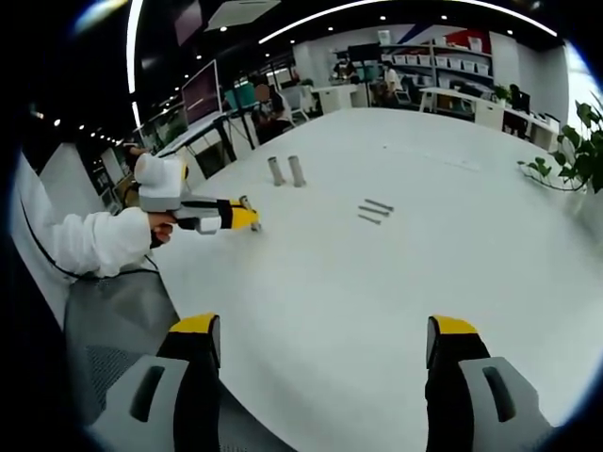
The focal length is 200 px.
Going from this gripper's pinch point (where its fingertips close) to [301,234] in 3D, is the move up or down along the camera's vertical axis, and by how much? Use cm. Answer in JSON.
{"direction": "up", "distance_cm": 5.6}

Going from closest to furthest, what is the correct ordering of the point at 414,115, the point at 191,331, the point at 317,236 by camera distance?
1. the point at 191,331
2. the point at 317,236
3. the point at 414,115

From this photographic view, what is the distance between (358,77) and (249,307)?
4541 mm

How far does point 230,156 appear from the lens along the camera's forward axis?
88.5 cm

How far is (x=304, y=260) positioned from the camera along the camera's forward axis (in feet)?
0.862

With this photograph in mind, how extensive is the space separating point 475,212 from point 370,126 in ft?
1.783

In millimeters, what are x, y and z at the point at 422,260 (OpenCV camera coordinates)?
(134, 37, 220)

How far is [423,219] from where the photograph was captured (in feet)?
0.879

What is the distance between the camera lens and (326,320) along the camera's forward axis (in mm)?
195

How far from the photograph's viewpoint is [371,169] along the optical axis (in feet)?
1.323

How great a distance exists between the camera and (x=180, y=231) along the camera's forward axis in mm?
395

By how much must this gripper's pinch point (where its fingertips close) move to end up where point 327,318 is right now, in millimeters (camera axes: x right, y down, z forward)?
(10, 31, 71)

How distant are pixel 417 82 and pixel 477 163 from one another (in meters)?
5.272

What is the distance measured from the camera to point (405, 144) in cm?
48.2

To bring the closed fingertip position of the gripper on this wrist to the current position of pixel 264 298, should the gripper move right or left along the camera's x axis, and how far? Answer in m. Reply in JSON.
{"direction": "left", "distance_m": 0.065}

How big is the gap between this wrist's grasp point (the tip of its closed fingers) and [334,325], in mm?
75

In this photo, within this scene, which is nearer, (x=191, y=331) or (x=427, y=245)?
(x=191, y=331)

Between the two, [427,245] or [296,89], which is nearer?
[427,245]

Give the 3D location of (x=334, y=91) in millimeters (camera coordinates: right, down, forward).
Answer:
(361, -2453, 2886)

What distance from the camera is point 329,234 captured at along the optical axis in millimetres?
289

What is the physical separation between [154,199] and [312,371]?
0.261 m

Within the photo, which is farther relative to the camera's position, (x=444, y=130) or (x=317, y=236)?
(x=444, y=130)

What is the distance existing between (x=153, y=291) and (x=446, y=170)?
24.76 inches

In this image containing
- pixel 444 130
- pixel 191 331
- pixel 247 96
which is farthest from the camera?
pixel 247 96

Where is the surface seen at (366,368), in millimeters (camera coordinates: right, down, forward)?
(48, 128, 149)

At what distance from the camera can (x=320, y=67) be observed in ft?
13.802

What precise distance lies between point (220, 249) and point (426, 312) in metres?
0.316
